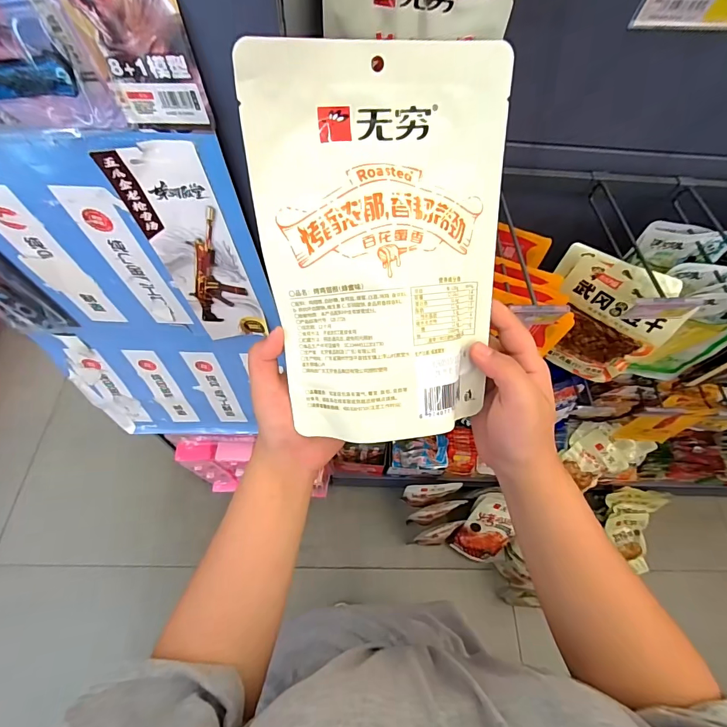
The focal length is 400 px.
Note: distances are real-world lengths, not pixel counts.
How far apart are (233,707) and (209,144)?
1.273 feet

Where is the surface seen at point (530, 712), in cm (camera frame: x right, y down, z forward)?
(9.3, 19.4, 22.3)

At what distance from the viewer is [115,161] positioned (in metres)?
0.308

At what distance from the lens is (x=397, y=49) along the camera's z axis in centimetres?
23.8

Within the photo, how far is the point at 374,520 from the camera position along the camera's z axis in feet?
4.156

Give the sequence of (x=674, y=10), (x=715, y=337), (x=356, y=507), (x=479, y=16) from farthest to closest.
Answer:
(x=356, y=507)
(x=715, y=337)
(x=479, y=16)
(x=674, y=10)

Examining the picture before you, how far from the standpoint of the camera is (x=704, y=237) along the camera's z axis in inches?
25.01

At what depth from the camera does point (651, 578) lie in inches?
57.24

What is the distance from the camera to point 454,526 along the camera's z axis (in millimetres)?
1186

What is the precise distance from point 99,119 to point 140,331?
1.019 ft

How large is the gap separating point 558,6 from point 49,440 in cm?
167.5

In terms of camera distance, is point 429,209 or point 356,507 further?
point 356,507

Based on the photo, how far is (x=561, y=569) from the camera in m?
0.299

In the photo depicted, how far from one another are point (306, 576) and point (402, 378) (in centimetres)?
111.6

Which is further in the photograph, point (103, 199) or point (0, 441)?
point (0, 441)

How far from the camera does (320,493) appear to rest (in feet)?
3.460

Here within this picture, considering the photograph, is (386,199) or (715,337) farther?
(715,337)

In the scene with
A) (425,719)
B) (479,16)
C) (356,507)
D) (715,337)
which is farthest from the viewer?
(356,507)

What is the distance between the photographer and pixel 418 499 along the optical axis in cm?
120.2

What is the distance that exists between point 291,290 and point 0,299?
1.344 feet

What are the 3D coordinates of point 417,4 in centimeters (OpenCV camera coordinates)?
(4.6, -31.1, 34.8)

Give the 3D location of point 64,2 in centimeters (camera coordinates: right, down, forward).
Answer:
(-17.4, -21.0, 23.3)

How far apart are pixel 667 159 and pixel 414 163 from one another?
0.627 m
